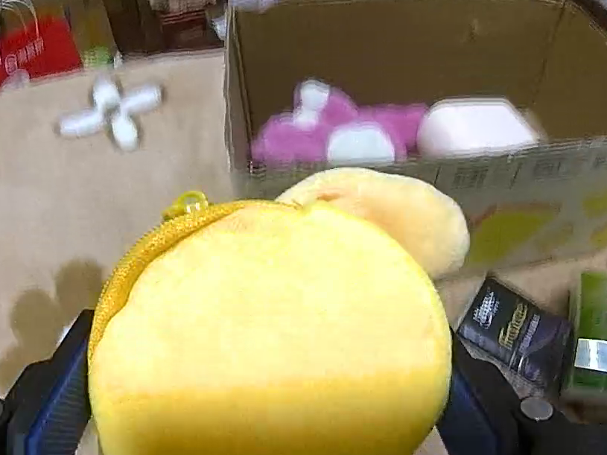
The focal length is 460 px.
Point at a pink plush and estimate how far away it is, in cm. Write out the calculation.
Location: (327, 126)
Edges: (267, 122), (420, 121)
Apparent span = √((420 − 267)² + (122 − 121)²) = 153 px
Physical span ≈ 9.6 cm
Distance from the camera = focal length × physical span ÷ apparent span = 460 × 9.6 ÷ 153 = 28.9 cm
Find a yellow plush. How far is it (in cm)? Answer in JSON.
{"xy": [269, 348], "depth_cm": 8.3}
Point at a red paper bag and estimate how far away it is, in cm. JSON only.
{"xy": [42, 49], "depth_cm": 82.6}
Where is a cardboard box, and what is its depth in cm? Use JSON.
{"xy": [555, 200], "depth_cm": 19.7}
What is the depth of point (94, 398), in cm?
8.4
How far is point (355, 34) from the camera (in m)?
0.28
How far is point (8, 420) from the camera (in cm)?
6.8
